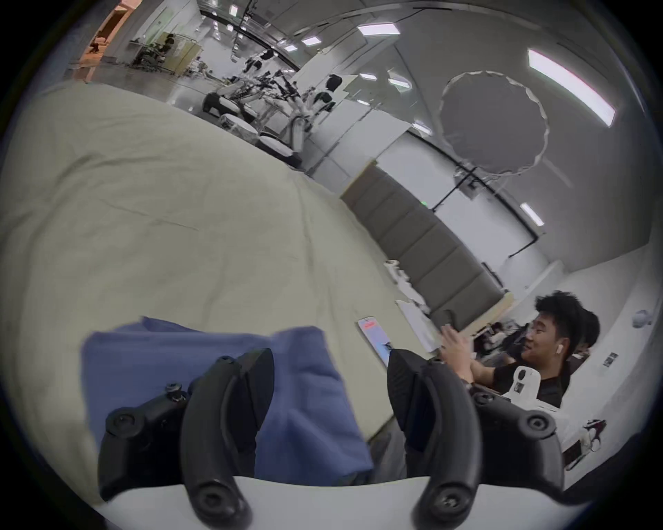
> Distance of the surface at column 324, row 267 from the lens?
about 45.8 cm
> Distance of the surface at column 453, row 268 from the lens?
about 79.6 cm
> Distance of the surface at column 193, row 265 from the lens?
about 20.9 cm
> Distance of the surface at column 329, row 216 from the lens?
about 79.9 cm
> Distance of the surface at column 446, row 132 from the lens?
about 105.9 cm
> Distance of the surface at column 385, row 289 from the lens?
about 65.6 cm
